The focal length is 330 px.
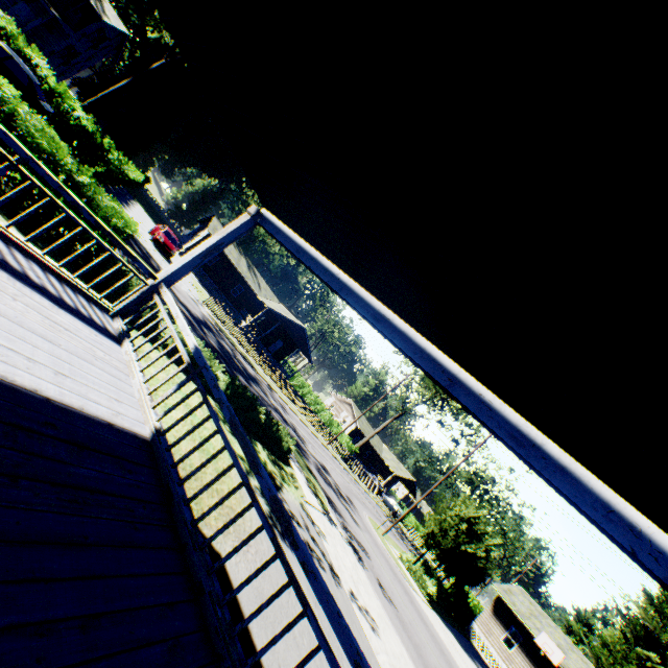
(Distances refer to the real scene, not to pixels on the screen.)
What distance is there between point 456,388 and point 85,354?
15.4ft

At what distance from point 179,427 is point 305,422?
1011 inches

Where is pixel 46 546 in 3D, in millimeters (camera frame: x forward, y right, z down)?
(2289, -1971, 1456)

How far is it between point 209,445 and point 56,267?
5249 mm

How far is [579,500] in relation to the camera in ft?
9.23

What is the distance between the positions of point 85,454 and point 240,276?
41.9 m

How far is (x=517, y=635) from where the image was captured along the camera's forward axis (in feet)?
115

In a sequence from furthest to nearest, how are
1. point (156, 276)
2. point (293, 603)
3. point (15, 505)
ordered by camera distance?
point (293, 603) > point (156, 276) > point (15, 505)

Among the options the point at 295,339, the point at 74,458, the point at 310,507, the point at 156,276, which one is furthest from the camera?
the point at 295,339

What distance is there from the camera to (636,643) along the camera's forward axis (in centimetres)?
3278

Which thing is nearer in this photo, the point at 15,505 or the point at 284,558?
the point at 15,505

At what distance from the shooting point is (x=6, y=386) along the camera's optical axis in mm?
2930

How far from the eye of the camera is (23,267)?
15.0 ft

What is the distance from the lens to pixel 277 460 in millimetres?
13430

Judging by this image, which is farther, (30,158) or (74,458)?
(30,158)

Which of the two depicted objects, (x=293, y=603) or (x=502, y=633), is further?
(x=502, y=633)

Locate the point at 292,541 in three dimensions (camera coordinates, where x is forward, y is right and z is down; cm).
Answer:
(323, -40, 201)

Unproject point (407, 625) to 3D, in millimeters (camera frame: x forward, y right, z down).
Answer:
(13359, 2943, 11669)

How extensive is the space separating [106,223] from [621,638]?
52281 mm

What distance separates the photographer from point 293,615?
645cm

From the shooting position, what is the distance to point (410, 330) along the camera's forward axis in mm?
4191

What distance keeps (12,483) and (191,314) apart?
18.0 metres

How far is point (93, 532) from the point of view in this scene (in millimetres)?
2680
